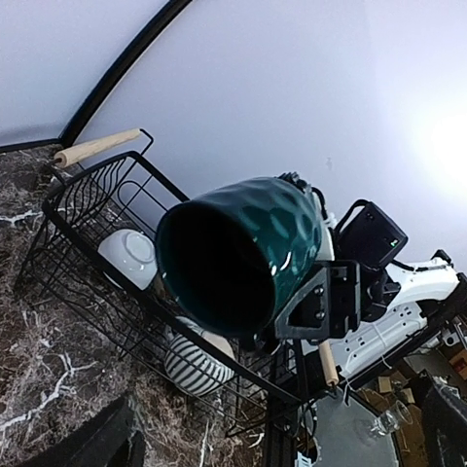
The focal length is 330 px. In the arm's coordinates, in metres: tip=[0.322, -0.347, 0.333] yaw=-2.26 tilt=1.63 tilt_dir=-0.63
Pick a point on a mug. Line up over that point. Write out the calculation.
Mug: pixel (237, 255)
Spot straight below the gripper: below the image
Error right in the image ≈ -0.015 m
Error up in the image ≈ 0.156 m
Image right, in the arm's axes = (cos(yaw), sin(yaw)) = (cos(-2.26), sin(-2.26)) = (-0.636, -0.772)
Image up, in the arm's axes = (-sin(yaw), cos(yaw)) = (0.772, -0.636)
Move = error right × image right + error up × image up = -0.015 × (-0.636, -0.772) + 0.156 × (0.772, -0.636) = (0.130, -0.088) m
New position = tip + move = (0.322, -0.347) + (0.130, -0.088) = (0.452, -0.435) m
Distance to move = √(0.130² + (-0.088)²) = 0.157 m
Already lined up (within 0.02 m)? 0.157 ≥ 0.02, so no
